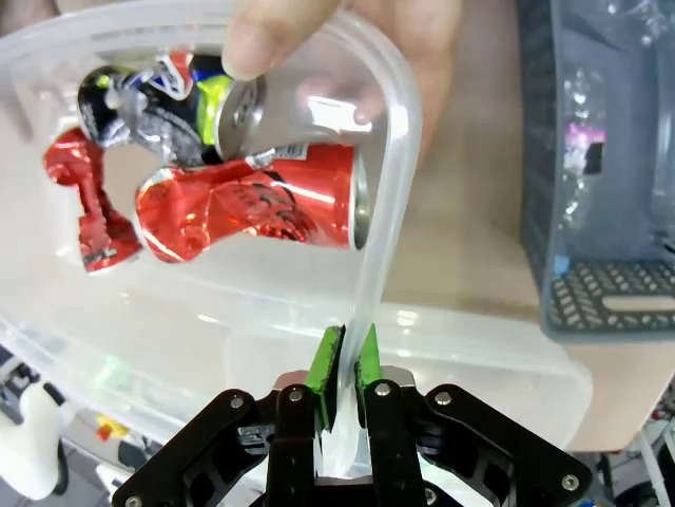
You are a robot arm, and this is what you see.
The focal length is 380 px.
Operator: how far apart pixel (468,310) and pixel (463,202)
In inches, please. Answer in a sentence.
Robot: In the real scene, pixel (468,310) and pixel (463,202) are separated by 4.3 inches, point to point.
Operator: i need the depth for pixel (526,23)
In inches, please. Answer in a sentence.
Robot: Pixel (526,23) lies at roughly 9.1 inches from the camera.
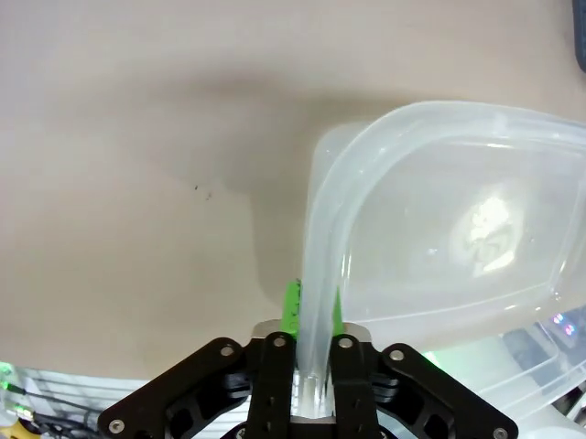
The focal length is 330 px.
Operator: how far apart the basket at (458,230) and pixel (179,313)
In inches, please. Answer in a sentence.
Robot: In the real scene, the basket at (458,230) and pixel (179,313) are separated by 7.8 inches, point to point.
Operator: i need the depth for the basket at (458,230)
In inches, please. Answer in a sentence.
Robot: The basket at (458,230) lies at roughly 8.4 inches from the camera.
